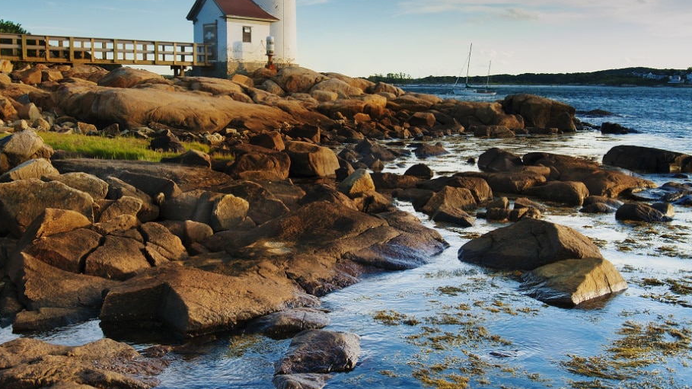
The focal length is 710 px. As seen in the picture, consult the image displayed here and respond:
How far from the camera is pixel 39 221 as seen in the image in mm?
9273

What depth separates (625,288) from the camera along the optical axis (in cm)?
936

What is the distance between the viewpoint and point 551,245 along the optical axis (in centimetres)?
989

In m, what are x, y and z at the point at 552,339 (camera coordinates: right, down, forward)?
(2.17, 1.52, 7.49)

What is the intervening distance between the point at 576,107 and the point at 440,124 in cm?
3438

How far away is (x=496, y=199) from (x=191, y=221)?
23.6ft

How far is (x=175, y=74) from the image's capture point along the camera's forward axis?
1805 inches

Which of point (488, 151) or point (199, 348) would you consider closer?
point (199, 348)

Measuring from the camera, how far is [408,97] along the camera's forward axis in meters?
46.3

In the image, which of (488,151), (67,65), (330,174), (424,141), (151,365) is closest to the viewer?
(151,365)

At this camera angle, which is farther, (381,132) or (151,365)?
(381,132)

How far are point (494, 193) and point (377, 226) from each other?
21.0 feet

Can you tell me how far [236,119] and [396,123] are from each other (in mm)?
12762

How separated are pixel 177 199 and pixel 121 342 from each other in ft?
15.5

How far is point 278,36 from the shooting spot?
49471mm

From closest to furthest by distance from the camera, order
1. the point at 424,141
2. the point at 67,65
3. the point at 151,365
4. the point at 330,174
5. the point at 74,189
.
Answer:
the point at 151,365 < the point at 74,189 < the point at 330,174 < the point at 424,141 < the point at 67,65

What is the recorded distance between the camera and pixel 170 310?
778cm

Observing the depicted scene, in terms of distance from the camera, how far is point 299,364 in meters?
6.62

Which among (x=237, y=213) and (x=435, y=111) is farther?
(x=435, y=111)

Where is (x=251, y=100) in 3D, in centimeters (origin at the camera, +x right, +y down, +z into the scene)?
(-437, -438, 3263)

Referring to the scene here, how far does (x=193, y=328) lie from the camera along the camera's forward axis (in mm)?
7463

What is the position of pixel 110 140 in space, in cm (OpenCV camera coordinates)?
(-597, -138, 1786)

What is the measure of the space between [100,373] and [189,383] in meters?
0.78
